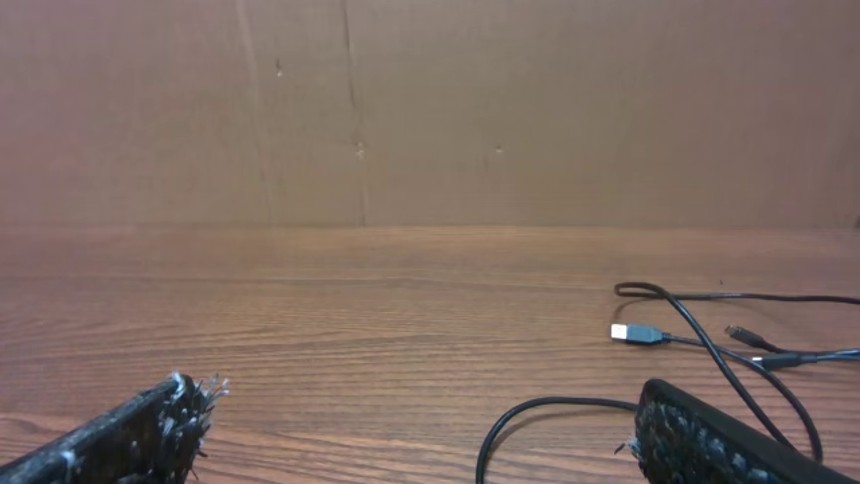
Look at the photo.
Should the hand be moved left or right to match up with the plug at x=634, y=331?
right
Tell me the along-axis distance from the gripper's tips to the plug at x=634, y=331. Roughly is fine.
246 mm
